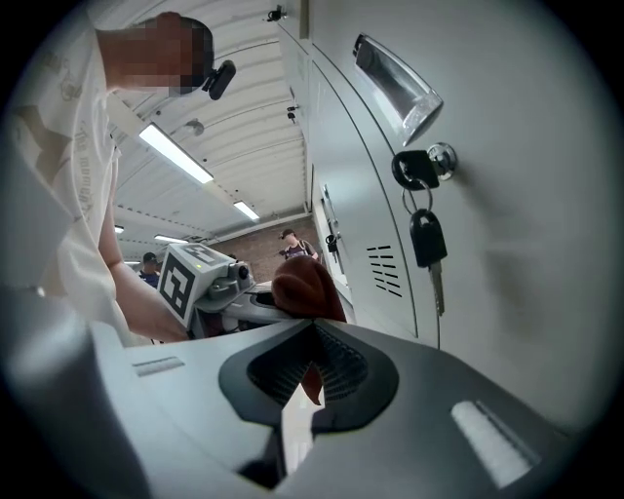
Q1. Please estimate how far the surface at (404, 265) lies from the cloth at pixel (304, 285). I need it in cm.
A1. 10 centimeters.

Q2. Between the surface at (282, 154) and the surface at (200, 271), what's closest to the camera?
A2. The surface at (200, 271).

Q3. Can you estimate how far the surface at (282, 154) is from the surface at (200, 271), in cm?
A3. 270 centimeters.

